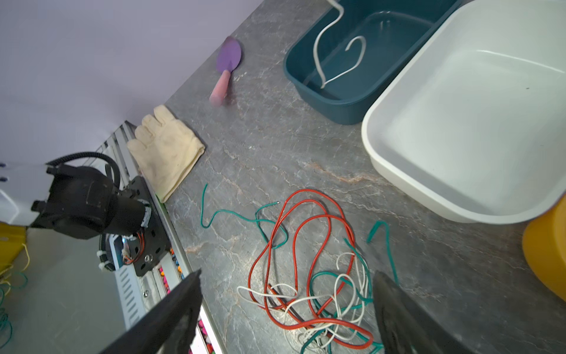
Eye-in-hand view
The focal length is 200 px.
(1) Which is the more faraway one, the glove at (166, 147) or point (53, 173)? Return JSON.
Solution: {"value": "glove at (166, 147)"}
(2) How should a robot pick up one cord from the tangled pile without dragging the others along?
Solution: Grip a loose end and lift it slowly, easing it free of the loops around it.
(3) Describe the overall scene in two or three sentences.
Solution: A grey work surface holds a tangle of colored cords, with two open containers, one teal and one white, near the top right. A pale glove and a purple utensil lie toward the left, beside some robot hardware. Dark gripper fingers show at the bottom edge.
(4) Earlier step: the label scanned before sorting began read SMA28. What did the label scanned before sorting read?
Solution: The label read SMA28.
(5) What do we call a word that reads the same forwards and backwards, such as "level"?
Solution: It is called a palindrome.
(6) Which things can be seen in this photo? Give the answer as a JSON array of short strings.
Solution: ["glove", "purple utensil", "teal bin", "white bin", "tangled cords", "yellow object", "robot hardware", "gripper fingers"]
